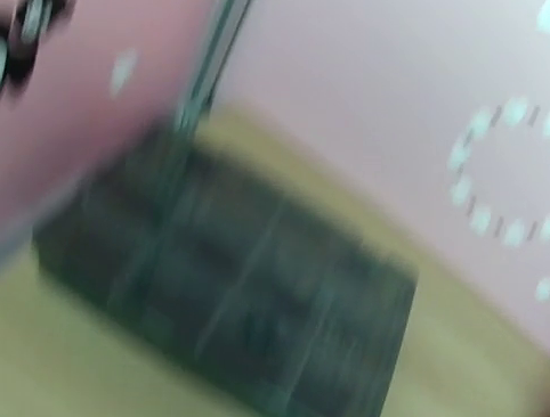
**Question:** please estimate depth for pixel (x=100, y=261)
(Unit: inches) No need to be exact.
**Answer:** Roughly 13 inches.

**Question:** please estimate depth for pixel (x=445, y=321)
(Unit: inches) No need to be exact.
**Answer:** Roughly 20 inches.

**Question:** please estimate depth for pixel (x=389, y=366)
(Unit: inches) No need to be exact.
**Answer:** Roughly 15 inches.

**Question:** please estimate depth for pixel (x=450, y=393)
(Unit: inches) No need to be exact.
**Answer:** Roughly 18 inches.

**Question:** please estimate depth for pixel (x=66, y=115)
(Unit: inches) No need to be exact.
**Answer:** Roughly 16 inches.

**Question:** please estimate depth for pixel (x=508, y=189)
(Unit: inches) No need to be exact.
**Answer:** Roughly 20 inches.

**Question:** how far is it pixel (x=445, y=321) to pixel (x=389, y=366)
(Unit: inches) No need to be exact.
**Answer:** Roughly 7 inches.

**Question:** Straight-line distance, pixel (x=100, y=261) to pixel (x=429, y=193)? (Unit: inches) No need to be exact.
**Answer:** Roughly 15 inches.

